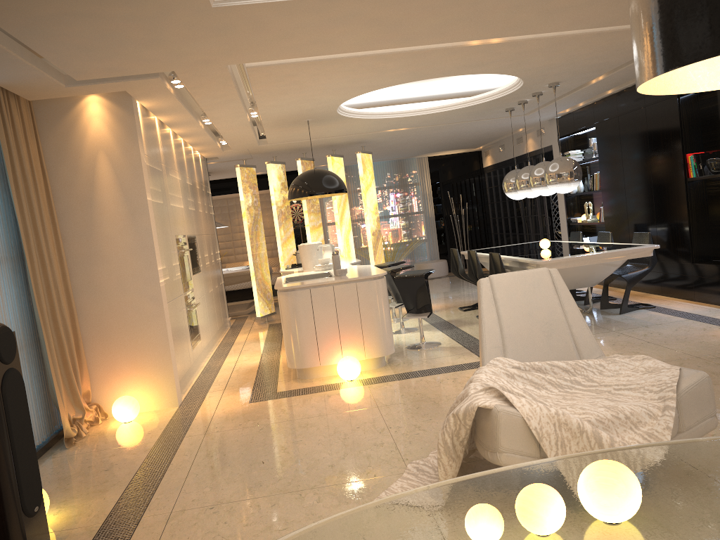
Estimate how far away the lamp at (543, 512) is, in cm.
147.5
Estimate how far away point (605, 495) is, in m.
1.419
